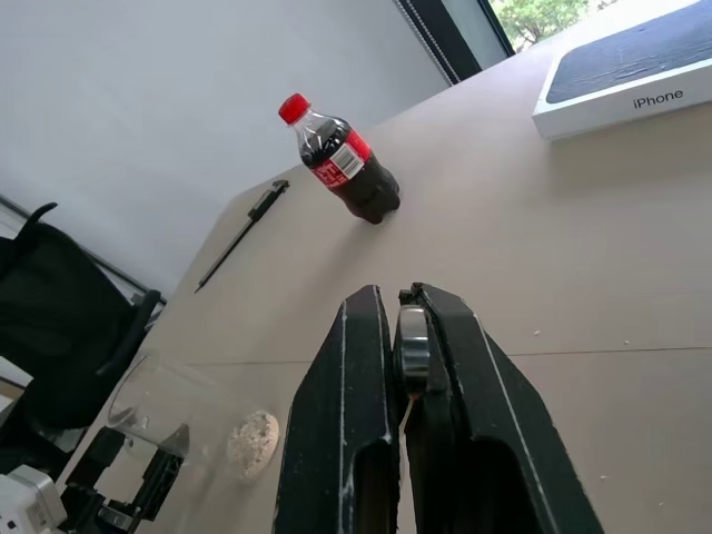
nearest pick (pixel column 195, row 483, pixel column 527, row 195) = pixel column 527, row 195
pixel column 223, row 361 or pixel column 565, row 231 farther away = pixel column 223, row 361
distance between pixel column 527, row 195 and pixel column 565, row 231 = 5.5 cm
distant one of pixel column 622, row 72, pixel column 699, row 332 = pixel column 622, row 72
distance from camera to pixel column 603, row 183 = 29.9 cm
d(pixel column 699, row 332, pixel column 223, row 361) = 44.1 cm
